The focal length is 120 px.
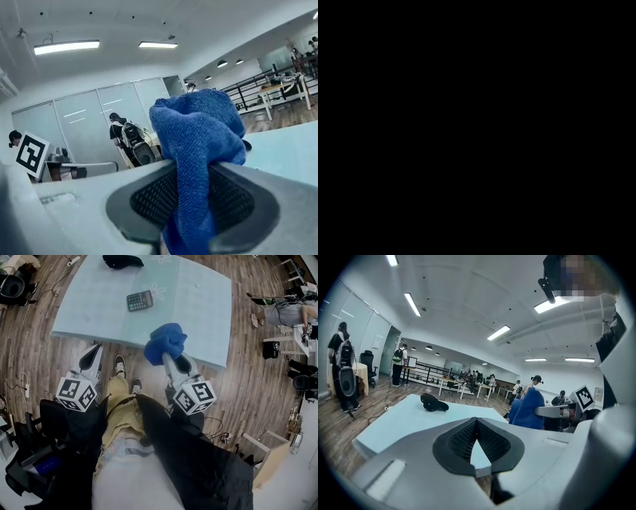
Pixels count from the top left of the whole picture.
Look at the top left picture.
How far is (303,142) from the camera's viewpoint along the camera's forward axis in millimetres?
371

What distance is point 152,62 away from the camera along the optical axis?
404.5 cm

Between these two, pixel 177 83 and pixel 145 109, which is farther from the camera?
pixel 177 83

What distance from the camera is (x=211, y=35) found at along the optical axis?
3.105 metres

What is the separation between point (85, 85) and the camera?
121.46 inches

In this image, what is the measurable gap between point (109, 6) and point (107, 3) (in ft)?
0.345

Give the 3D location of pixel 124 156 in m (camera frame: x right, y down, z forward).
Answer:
(-0.881, 0.744, 3.355)

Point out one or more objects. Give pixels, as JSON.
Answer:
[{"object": "cloth", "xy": [194, 133]}]

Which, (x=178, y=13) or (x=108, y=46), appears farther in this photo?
(x=108, y=46)

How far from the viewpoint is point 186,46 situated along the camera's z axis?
4.065 metres

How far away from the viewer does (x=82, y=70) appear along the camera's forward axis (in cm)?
303.4

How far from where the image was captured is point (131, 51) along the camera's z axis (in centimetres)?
363.8

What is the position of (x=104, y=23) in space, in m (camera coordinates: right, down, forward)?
(-1.492, -2.335, 2.368)

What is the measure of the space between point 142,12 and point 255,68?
18.683 ft

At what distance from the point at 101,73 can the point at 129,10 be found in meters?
1.788

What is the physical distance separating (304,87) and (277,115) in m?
0.931

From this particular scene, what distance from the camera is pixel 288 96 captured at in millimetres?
2393

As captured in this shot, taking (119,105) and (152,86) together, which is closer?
(119,105)
